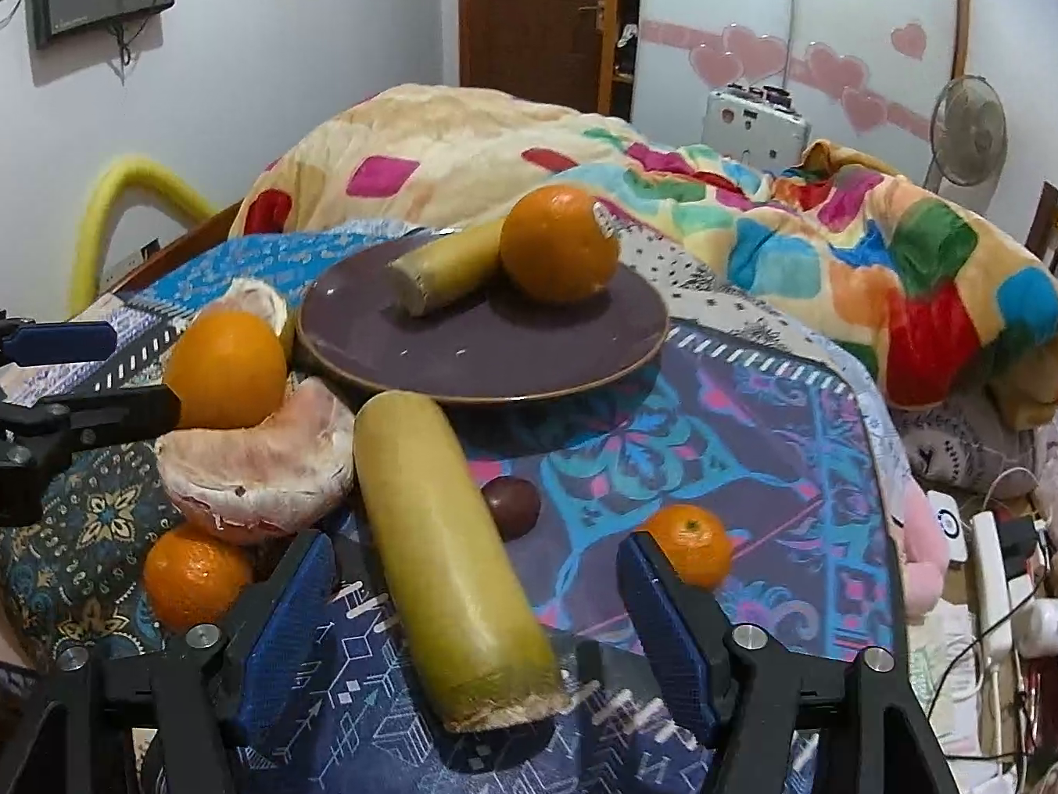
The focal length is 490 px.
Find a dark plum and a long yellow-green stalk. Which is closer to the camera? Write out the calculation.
Dark plum: at (512, 506), depth ≈ 15.8 cm
Long yellow-green stalk: at (452, 559), depth ≈ 12.1 cm
Compare the depths: 12.1 < 15.8
Closer: long yellow-green stalk
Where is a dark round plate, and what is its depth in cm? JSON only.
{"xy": [550, 356], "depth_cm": 22.8}
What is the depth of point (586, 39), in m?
1.854
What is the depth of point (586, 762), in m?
0.104
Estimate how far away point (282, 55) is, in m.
1.238
